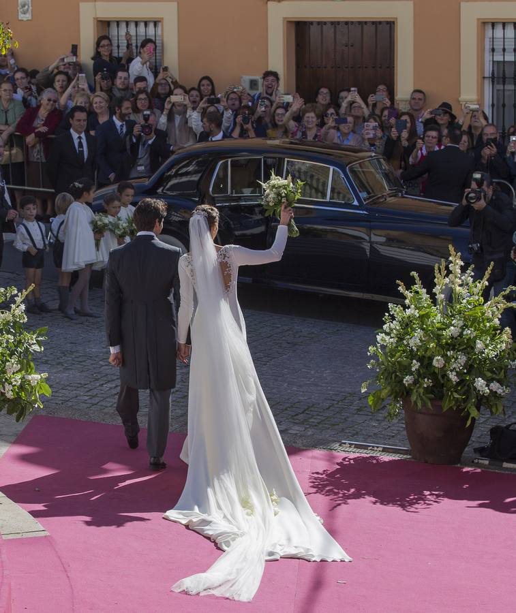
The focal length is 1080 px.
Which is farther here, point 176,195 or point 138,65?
point 138,65

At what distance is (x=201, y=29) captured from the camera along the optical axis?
1778cm

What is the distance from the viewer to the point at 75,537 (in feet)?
19.5

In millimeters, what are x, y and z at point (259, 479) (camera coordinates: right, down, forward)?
(8, 1036, 6434)

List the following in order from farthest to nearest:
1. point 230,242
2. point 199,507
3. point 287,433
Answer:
point 230,242
point 287,433
point 199,507

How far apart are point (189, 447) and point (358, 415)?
90.5 inches

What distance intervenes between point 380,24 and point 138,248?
11361 mm

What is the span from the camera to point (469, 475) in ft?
23.9

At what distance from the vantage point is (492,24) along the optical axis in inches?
658

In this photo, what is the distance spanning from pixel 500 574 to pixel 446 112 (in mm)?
9574

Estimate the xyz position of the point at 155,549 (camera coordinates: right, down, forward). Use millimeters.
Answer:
(-552, 1315, 5812)

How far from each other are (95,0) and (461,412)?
511 inches

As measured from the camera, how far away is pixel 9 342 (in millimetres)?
6707

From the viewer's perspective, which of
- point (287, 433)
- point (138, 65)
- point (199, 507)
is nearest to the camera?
point (199, 507)

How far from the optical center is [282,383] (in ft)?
30.9

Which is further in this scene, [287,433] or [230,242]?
[230,242]

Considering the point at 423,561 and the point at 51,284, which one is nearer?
the point at 423,561

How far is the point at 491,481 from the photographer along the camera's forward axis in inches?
282

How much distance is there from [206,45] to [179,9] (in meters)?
0.76

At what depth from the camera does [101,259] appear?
1141 cm

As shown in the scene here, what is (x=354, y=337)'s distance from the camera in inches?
433

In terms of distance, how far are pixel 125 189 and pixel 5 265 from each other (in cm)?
270

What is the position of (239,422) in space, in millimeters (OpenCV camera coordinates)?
(-112, 709, 6574)
